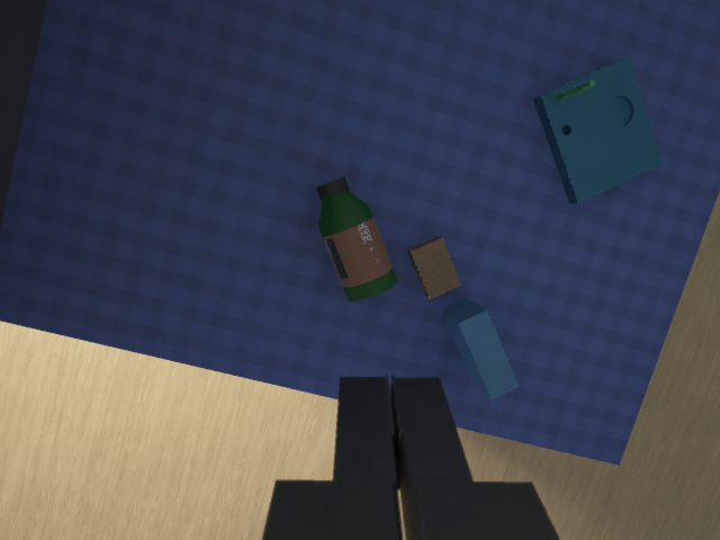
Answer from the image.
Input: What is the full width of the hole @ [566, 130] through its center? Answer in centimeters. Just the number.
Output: 1.0
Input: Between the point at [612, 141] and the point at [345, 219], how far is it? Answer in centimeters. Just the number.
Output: 29.6
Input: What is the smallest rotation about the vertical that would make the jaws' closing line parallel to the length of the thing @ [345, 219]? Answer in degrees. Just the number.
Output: 68
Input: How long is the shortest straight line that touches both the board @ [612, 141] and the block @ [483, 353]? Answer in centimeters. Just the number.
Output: 15.3
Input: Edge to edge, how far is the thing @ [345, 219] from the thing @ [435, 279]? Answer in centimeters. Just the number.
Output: 2.5
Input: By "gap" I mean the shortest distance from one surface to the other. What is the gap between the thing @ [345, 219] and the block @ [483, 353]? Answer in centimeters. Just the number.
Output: 6.5
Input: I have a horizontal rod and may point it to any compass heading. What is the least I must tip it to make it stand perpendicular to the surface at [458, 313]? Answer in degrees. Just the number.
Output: 0
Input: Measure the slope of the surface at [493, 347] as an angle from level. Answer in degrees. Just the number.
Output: 0
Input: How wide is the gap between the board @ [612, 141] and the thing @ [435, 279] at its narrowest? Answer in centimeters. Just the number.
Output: 14.8
